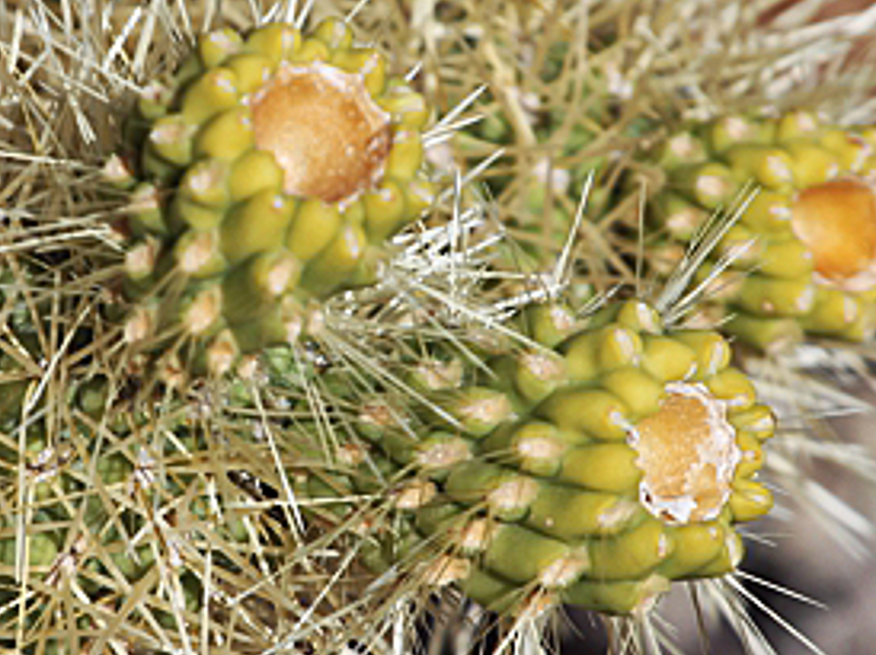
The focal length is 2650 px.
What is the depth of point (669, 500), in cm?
18.4
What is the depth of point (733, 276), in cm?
20.9
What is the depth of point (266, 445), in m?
0.197
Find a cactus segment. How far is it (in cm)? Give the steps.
Location: (589, 464)
Edges: (410, 516), (772, 413)
Apparent size = √((772 − 410)² + (516 − 413)²) = 376 px
Physical size ≈ 2.6 cm
Depth = focal length × physical size / apparent size = 2650 × 2.6 / 376 = 18.3 cm
